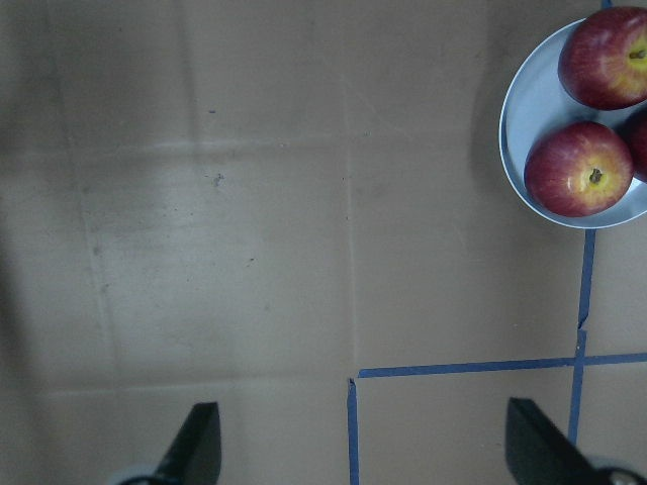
gripper has to go left to reach the plate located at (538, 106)? Answer yes or no.
no
If the end effector travels 40 cm straight along where it's pointed, does it stop short of the plate? Answer yes or no.
no
Which vertical adjustment, up or down in the camera picture, aims the jaws straight at the plate? Answer in a sentence.
Nudge it up.
